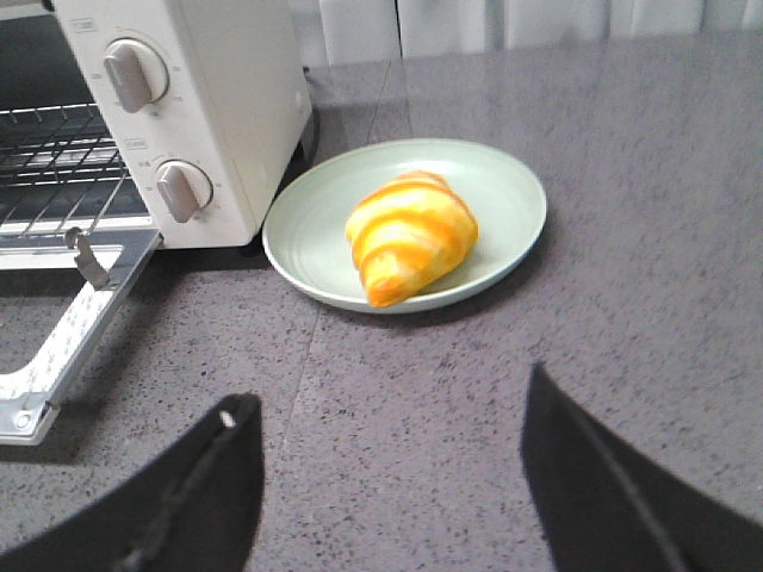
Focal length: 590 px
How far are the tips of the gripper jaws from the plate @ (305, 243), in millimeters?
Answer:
320 millimeters
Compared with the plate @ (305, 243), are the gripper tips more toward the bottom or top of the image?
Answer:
bottom
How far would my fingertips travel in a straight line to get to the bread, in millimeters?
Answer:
228 millimeters
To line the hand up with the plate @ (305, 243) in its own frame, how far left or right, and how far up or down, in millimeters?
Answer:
58 millimeters to the left / 59 millimeters down
